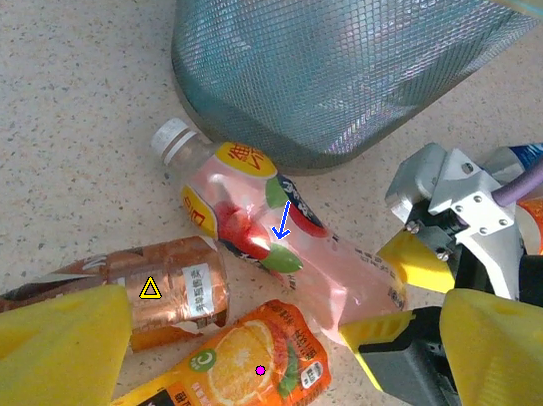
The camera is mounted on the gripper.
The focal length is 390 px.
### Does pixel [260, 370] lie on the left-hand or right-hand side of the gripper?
left

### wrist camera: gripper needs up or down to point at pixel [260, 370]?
down

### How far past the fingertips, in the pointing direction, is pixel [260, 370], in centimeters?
6.7

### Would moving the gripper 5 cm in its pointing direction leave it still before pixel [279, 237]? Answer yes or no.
yes

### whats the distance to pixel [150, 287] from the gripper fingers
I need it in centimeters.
13.5

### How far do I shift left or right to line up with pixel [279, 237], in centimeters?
left by 0.3

